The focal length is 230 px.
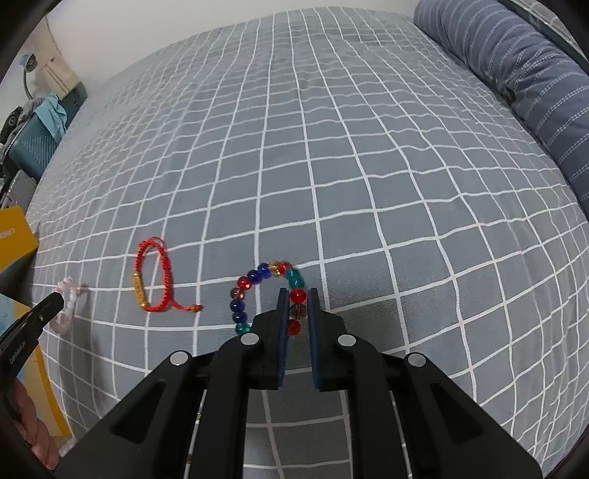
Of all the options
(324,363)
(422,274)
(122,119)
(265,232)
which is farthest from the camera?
(122,119)

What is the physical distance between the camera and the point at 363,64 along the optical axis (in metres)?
0.340

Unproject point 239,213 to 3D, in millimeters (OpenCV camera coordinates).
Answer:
(-53, -24, 193)

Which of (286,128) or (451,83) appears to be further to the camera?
(451,83)

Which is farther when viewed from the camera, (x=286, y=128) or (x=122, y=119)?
(x=122, y=119)

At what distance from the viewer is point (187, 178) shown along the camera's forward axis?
0.228 metres

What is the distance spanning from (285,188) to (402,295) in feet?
0.435

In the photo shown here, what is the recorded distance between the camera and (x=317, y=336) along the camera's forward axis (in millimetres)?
77

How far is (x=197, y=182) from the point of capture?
0.221 metres

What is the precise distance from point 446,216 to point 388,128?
0.136 m

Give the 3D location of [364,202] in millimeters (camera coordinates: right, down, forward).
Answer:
(54, -31, 183)

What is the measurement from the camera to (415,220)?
170 mm

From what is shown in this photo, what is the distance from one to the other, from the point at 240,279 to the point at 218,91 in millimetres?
364

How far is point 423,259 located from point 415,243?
15 millimetres

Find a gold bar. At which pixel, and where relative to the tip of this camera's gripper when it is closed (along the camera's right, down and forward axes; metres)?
[138,287], offset (-0.144, 0.005, 0.032)

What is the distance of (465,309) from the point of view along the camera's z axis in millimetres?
129

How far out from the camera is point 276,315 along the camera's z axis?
3.62 inches

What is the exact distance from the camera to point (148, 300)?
0.518 feet
